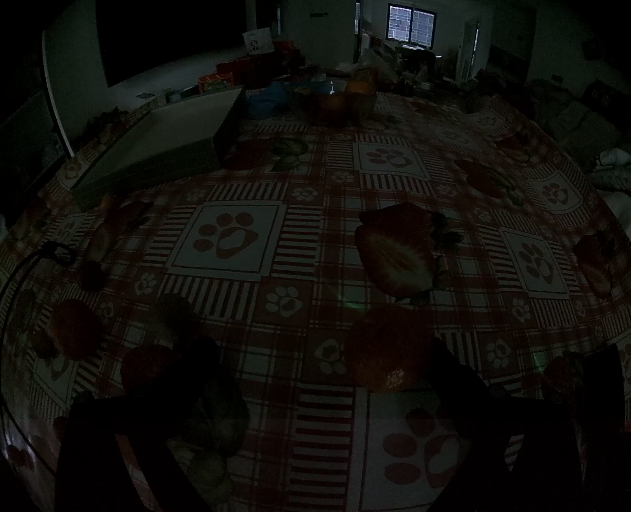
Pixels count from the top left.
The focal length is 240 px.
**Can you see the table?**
yes

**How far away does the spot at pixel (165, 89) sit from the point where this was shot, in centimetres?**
116.8 cm

